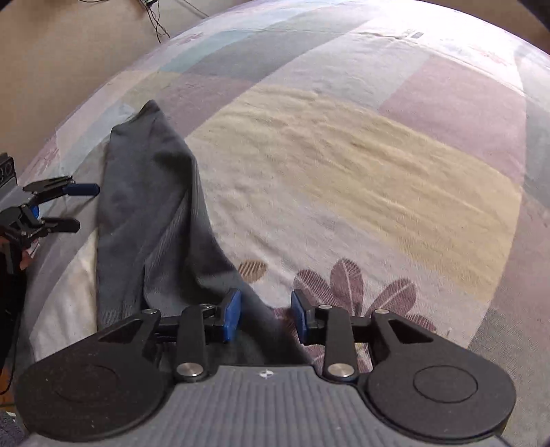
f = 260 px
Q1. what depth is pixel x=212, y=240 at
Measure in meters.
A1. 0.196 m or so.

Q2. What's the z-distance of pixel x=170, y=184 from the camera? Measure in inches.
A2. The depth is 9.7 in.

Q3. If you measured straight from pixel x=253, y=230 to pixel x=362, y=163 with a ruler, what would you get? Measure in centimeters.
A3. Around 10.8 cm, point to point.

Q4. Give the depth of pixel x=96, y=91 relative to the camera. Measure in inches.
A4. Roughly 28.8 in.

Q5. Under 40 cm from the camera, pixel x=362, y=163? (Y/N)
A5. Y

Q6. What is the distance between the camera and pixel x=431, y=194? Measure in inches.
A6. I'd say 6.6 in.

